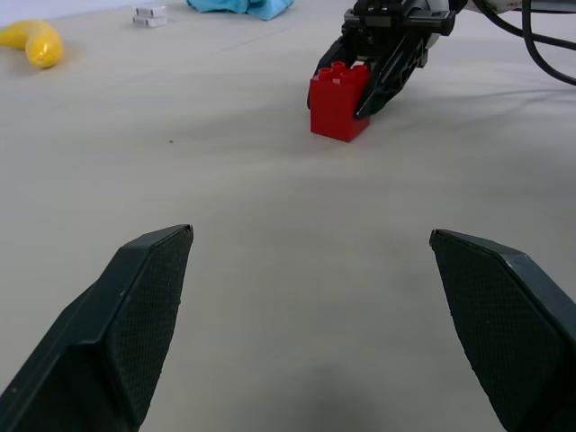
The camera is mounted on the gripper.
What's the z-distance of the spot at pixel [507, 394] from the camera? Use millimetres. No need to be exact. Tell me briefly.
The estimated depth of the spot at pixel [507, 394] from the camera is 68 millimetres.
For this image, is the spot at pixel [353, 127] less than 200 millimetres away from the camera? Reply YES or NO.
NO
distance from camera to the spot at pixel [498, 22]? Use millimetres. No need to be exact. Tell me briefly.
From where the picture was taken, the spot at pixel [498, 22] is about 315 millimetres away.
